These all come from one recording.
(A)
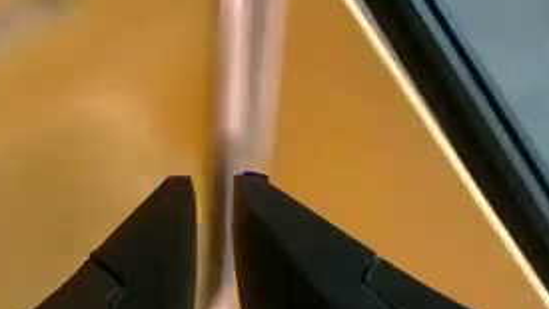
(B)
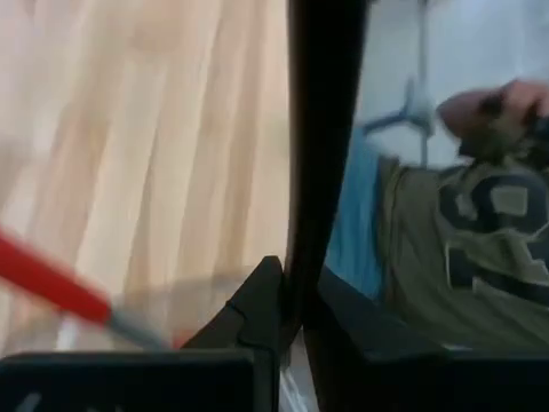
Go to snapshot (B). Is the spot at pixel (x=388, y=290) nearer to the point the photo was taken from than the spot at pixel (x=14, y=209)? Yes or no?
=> No.
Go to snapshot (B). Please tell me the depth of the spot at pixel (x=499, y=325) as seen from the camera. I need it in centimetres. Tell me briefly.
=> Depth: 66.8cm.
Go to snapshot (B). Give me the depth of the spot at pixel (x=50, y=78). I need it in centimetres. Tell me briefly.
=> I'd estimate 33.0cm.
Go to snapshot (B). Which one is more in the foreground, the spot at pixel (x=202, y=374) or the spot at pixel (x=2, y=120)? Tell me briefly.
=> The spot at pixel (x=202, y=374) is the nearer one.
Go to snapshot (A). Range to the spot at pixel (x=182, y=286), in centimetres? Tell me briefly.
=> 7.7cm or so.
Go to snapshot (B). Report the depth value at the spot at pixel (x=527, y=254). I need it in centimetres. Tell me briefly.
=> I'd estimate 67.7cm.
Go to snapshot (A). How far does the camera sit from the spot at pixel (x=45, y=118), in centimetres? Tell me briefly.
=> It's 16.8cm away.
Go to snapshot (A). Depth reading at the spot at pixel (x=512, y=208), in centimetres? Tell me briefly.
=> About 27.9cm from the camera.
